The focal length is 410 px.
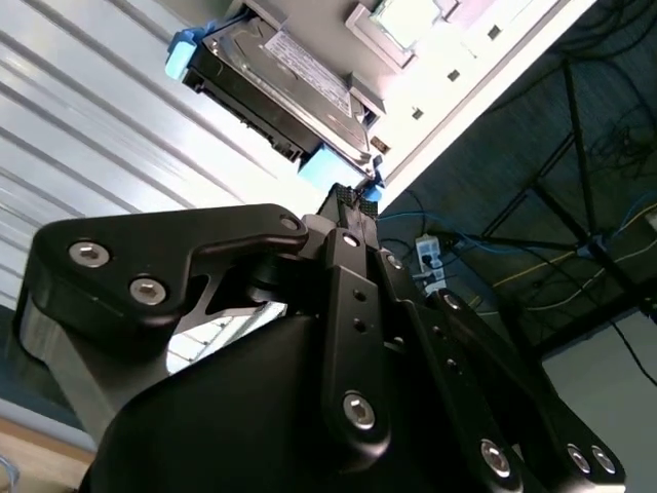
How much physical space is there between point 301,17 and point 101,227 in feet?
0.872

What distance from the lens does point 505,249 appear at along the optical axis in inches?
52.37

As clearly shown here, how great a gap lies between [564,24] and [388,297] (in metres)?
0.303

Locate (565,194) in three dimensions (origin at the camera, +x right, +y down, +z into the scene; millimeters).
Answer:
(723, -151, 1223)

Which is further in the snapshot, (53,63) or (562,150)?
(562,150)

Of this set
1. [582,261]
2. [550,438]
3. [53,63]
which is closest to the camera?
[550,438]

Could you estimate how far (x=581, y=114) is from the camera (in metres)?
1.104

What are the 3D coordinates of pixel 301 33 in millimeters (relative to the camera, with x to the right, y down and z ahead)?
(-19, -155, 296)

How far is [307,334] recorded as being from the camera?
0.085 m

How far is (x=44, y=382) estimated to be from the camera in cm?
7.9

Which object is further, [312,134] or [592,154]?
[592,154]

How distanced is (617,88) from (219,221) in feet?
4.332

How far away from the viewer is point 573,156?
1.161m

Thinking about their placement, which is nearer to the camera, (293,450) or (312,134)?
(293,450)

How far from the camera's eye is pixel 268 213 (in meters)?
0.113

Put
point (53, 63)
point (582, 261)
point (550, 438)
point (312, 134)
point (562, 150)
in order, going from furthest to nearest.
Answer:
point (582, 261), point (562, 150), point (53, 63), point (312, 134), point (550, 438)

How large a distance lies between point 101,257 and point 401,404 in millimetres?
63

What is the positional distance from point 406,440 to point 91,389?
54 millimetres

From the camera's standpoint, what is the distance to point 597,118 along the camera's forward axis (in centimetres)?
111.1

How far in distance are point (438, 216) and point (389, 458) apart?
1274mm

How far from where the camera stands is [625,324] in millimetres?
1279

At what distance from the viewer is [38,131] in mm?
349

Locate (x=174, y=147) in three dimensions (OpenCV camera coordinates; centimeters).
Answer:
(-13.4, -8.5, 35.5)
